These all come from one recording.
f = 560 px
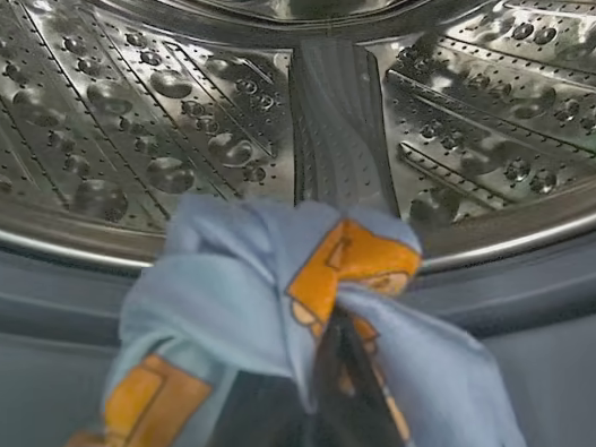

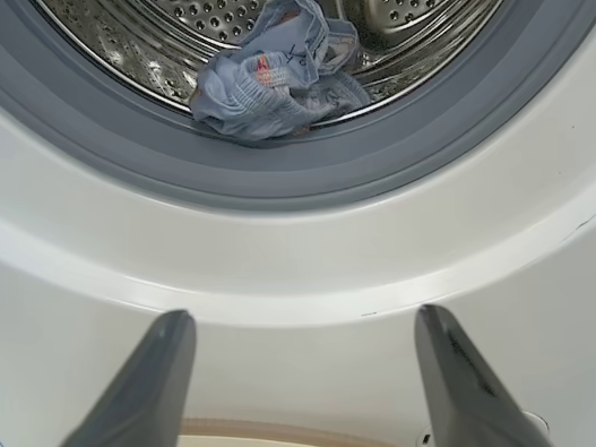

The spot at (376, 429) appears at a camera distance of 17 inches.
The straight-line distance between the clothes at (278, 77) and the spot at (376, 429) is 11 inches.
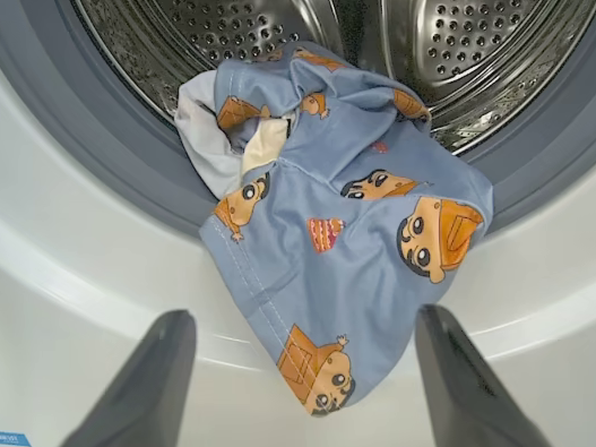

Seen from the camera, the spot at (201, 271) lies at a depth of 13 inches.
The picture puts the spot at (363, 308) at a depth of 11 inches.
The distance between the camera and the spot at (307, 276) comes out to 11 inches.
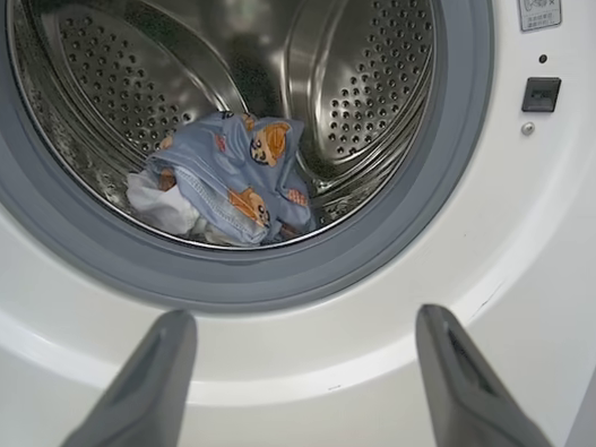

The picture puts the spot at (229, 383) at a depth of 17 inches.
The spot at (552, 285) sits 15 inches from the camera.
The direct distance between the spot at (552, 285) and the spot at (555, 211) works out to 2 inches.
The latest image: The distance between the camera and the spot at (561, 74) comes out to 13 inches.
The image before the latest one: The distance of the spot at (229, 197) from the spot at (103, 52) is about 5 inches.
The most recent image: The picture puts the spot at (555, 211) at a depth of 14 inches.
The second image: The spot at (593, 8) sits 9 inches from the camera.
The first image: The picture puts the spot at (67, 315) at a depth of 6 inches.
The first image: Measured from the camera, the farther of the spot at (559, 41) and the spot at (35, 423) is the spot at (559, 41).
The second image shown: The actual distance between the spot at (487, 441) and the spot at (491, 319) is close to 11 inches.
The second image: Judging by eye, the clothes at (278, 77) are 12 inches from the camera.
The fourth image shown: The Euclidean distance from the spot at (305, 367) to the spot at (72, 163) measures 9 inches.
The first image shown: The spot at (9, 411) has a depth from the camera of 5 inches.
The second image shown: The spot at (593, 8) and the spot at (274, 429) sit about 12 inches from each other.
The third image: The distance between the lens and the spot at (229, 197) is 11 inches.
